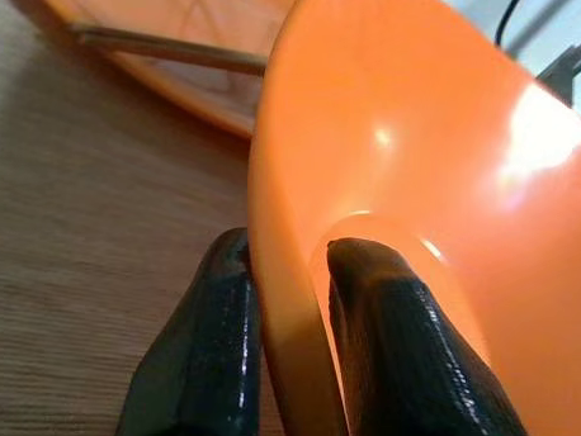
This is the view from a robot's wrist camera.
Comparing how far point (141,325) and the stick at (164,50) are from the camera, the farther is the stick at (164,50).
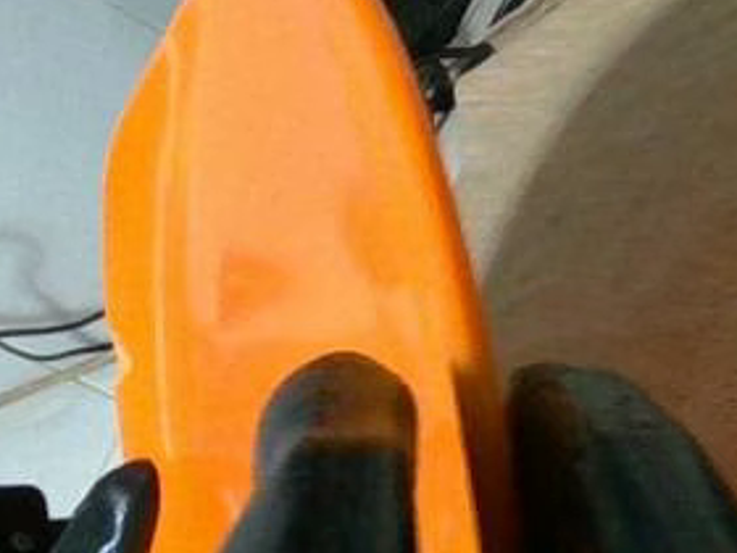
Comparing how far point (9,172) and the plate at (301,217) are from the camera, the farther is point (9,172).
